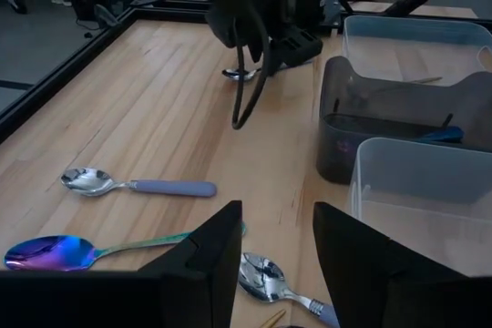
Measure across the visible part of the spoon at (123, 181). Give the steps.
Actual span ≈ 15.7 cm
Endpoints: (61, 181), (210, 182)
Span in the image = √((210 - 61)² + (182 - 181)²) = 149 px
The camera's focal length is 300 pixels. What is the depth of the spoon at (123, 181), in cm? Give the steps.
Depth = focal length · actual span / span in the image = 300 · 15.7 / 149 = 31.6 cm
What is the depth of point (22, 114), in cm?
40.5
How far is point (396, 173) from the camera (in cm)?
28.6
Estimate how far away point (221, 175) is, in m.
0.342
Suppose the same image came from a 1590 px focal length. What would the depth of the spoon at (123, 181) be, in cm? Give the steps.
Depth = focal length · actual span / span in the image = 1590 · 15.7 / 149 = 167.5 cm
